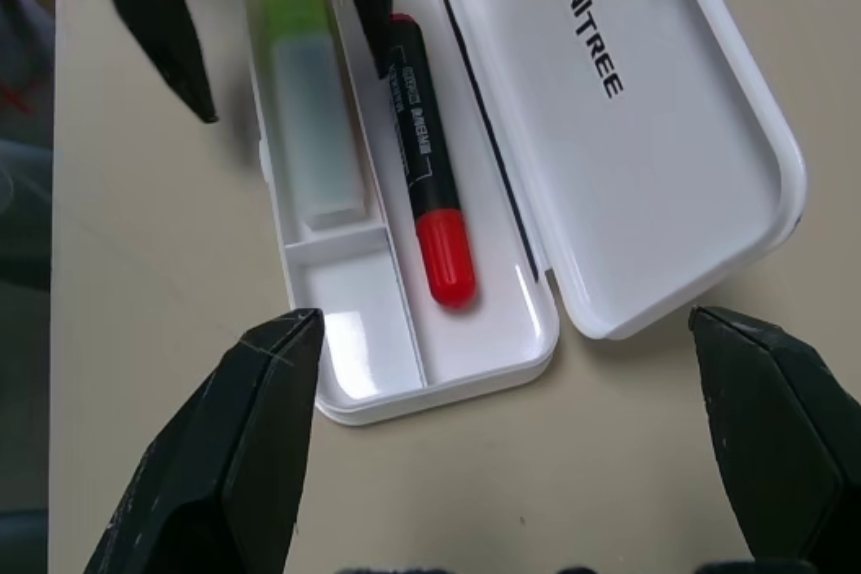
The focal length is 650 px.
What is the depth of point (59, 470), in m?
0.20
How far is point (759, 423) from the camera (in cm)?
9.8
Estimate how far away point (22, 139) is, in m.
1.16
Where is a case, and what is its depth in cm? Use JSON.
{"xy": [636, 188], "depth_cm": 19.4}
